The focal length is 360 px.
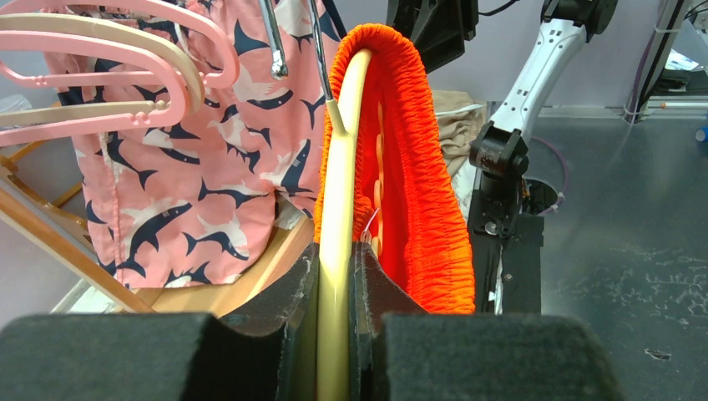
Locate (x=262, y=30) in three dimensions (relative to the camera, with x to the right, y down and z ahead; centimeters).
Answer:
(-12.7, -23.4, 48.2)

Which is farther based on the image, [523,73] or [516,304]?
[523,73]

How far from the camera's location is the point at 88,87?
0.520 metres

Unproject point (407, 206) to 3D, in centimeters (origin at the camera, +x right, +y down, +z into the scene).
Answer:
(3.4, 0.1, 25.0)

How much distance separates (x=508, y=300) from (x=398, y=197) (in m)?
0.378

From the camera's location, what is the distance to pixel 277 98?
1.732 feet

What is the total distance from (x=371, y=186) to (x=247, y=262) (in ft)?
1.578

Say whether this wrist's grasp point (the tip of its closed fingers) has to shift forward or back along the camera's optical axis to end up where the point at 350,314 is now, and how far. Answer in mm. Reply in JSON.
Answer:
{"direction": "back", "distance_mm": 36}

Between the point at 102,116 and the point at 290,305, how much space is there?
41.6cm

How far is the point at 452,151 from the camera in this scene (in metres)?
0.757

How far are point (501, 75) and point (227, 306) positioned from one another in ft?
2.503

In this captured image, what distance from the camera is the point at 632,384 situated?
439mm

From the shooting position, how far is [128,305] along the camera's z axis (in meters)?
0.486

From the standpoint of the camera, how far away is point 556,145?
29.61 inches

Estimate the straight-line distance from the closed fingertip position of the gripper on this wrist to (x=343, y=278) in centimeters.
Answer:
2.9

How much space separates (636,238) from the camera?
0.571 m

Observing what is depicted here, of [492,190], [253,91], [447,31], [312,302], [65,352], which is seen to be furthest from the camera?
[492,190]

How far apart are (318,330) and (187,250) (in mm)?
642

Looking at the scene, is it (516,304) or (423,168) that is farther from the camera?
(516,304)

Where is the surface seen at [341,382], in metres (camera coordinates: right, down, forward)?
(-0.005, 0.049, 0.100)

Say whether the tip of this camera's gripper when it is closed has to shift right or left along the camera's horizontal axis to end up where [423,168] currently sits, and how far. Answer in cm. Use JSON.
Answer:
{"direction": "right", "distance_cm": 5.1}

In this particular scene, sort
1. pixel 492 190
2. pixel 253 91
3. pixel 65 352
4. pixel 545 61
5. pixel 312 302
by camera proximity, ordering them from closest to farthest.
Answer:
pixel 65 352 → pixel 312 302 → pixel 253 91 → pixel 545 61 → pixel 492 190

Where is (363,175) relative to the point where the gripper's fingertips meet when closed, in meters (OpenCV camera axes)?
(0.011, -0.037, 0.083)

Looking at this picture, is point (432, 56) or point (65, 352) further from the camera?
point (432, 56)

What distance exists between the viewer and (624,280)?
1.732 ft

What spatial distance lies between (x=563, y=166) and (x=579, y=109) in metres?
0.204

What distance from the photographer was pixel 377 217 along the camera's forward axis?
0.794 ft
